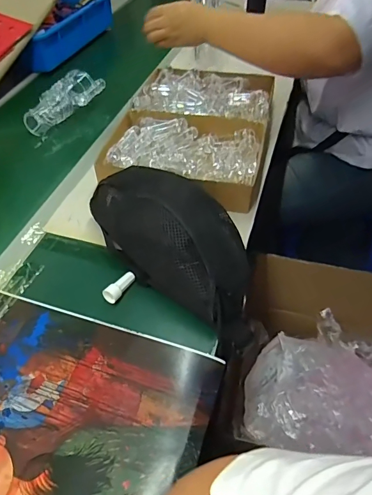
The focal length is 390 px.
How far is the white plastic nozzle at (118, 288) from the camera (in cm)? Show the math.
Opposite edges: (105, 300), (133, 273)
Real span ≈ 5.2 cm
Span in pixels = √((133 - 105)² + (300 - 273)²) = 39 px
Distance from the camera = focal length × real span / span in pixels = 390 × 5.2 / 39 = 52.0 cm
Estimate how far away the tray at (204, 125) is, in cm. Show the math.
Opposite edges: (97, 156), (266, 155)
Real span ≈ 31.4 cm
Span in pixels = √((266 - 97)² + (156 - 155)²) = 169 px
Distance from the camera = focal length × real span / span in pixels = 390 × 31.4 / 169 = 72.5 cm
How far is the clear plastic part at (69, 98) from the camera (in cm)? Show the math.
Opposite edges: (33, 135), (102, 78)
Real span ≈ 19.3 cm
Span in pixels = √((102 - 33)² + (135 - 78)²) = 89 px
Distance from the camera = focal length × real span / span in pixels = 390 × 19.3 / 89 = 84.6 cm
